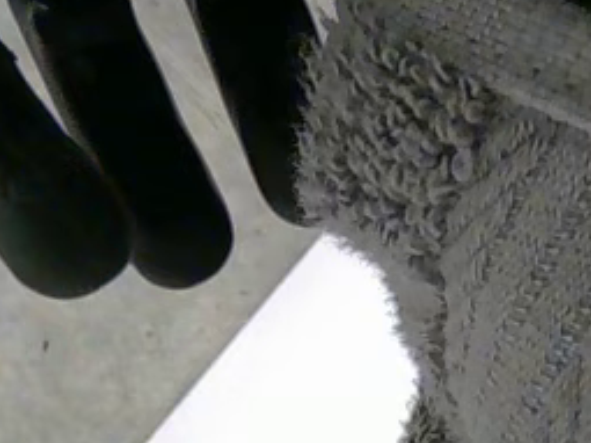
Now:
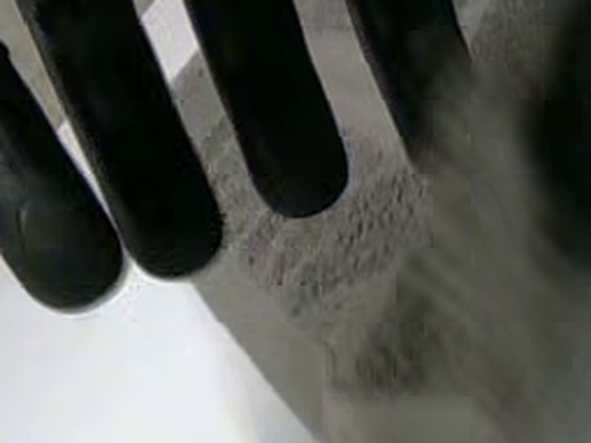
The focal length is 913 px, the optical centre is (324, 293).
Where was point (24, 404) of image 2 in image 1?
out of view
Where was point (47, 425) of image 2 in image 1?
out of view
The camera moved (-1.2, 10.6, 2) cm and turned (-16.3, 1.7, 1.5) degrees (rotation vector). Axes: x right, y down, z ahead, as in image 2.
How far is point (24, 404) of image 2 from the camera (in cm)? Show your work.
Same point in image 1: out of view, so can't triangulate
Depth ≈ 39.9 cm
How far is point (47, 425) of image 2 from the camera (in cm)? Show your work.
Same point in image 1: out of view, so can't triangulate
Depth ≈ 36.8 cm
